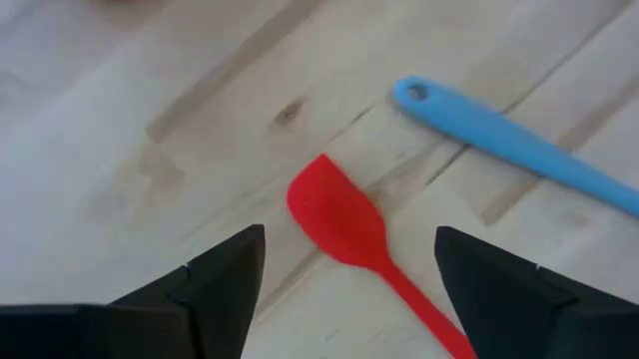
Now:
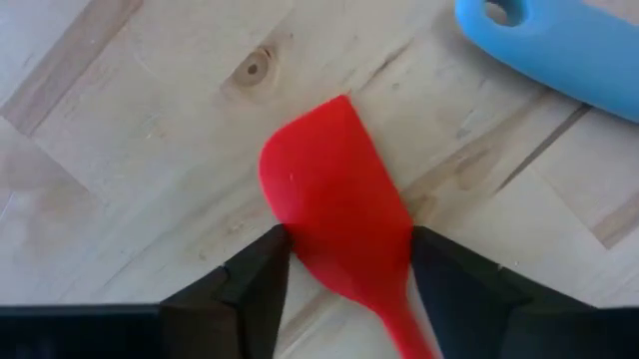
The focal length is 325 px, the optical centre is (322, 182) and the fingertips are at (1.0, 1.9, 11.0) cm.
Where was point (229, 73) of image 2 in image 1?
[274, 115]
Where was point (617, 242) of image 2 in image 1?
[497, 220]
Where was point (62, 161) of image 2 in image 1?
[173, 159]
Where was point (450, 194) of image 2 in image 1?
[395, 189]
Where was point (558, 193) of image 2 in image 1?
[458, 193]
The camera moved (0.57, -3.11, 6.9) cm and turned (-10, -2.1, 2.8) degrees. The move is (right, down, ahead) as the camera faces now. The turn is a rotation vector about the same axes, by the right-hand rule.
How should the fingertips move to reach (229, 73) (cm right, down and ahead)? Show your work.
Match in image 1: (274, 115)
Lens distortion: small
With the camera's turn undone = (274, 115) rotated by (10, 2.1, -2.8) degrees = (279, 56)
Parallax in x = 279 - 229 = 50 px
Pixels from centre = 279 - 322 = -43 px
Depth = (focal length × move right - pixels from centre × move ahead) / parallax = (325 × 0.57 - (-43) × 6.9) / 50 = (185.25 - (-296.7)) / 50 = 481.95 / 50 = 9.6 cm
Right of the camera = (x - centre x) × depth / focal length = (229 - 322) × 9.6 / 325 = -2.7 cm
Down from the camera = (y - centre y) × depth / focal length = (73 - 182) × 9.6 / 325 = -3.2 cm
From the fingertips = (right, down, depth) - fingertips = (-2.7, -3.2, 9.6) - (1.0, 1.9, 11.0) = (-3.7, -5.1, -1.4) cm
Would the fingertips close on that exact spot? no
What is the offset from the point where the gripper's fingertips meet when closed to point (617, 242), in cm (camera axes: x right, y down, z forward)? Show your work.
Match in image 1: (497, 220)
Lens distortion: small
With the camera's turn undone = (497, 220) rotated by (10, 2.1, -2.8) degrees = (512, 154)
Parallax in x = 512 - 617 = -105 px
Pixels from centre = 512 - 322 = 190 px
Depth = (focal length × move right - pixels from centre × move ahead) / parallax = (325 × 0.57 - 190 × 6.9) / (-105) = (185.25 - 1311) / (-105) = -1125.75 / (-105) = 10.7 cm
Right of the camera ≈ 9.9 cm
Down from the camera ≈ 2.0 cm
From the fingertips = (right, down, depth) - fingertips = (9.9, 2.0, 10.7) - (1.0, 1.9, 11.0) = (8.9, 0.1, -0.3) cm
Would the fingertips close on that exact spot? no
